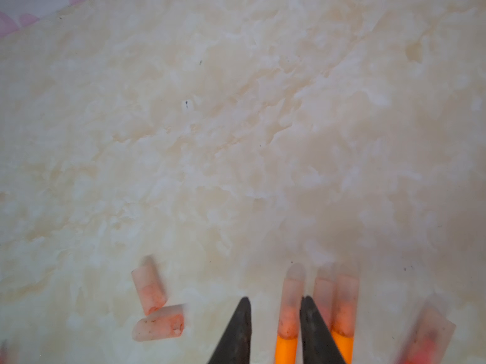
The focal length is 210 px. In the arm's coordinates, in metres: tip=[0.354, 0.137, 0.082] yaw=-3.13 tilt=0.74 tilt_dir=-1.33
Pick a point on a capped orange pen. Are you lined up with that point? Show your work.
Capped orange pen: pixel (286, 352)
Where the gripper would land if it went straight down: (291, 282)
Offset right in the image ≈ -0.003 m
Offset up in the image ≈ -0.041 m
Image right, in the arm's axes = (cos(yaw), sin(yaw)) = (cos(-3.13), sin(-3.13)) = (-1.000, -0.012)
Image up, in the arm's axes = (-sin(yaw), cos(yaw)) = (0.012, -1.000)
Move = offset right * image right + offset up * image up = -0.003 * (-1.000, -0.012) + (-0.041) * (0.012, -1.000) = (0.003, 0.041) m
Target = tip + move = (0.354, 0.137) + (0.003, 0.041) = (0.357, 0.178) m
Length of the move = sqrt(0.003^2 + 0.041^2) = 0.041 m
Lined up (within 0.02 m)? 0.041 >= 0.02, so no
